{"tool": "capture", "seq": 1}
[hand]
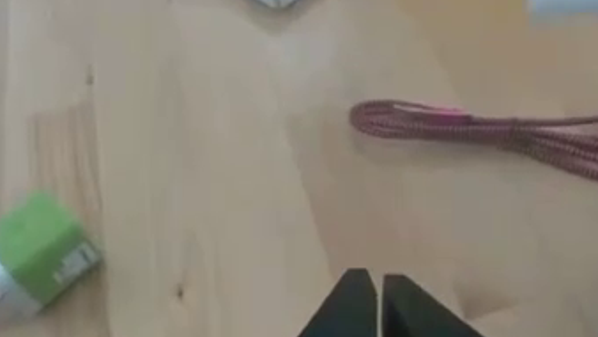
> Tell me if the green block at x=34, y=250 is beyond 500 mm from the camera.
no
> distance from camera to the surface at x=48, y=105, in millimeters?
313
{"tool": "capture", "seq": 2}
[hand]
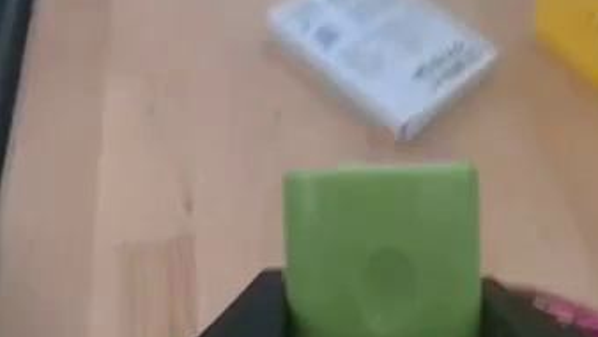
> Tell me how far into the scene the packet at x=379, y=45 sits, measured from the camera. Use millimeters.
331
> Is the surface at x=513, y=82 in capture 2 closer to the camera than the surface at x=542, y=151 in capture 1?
no
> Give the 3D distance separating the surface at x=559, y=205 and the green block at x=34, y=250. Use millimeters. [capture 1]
220
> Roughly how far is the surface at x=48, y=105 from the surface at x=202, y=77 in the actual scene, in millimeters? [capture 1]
81
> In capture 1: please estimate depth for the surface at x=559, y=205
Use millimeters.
251
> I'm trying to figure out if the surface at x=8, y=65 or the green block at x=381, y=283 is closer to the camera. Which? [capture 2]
green block at x=381, y=283
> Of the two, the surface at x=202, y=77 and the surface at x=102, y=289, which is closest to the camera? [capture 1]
surface at x=102, y=289
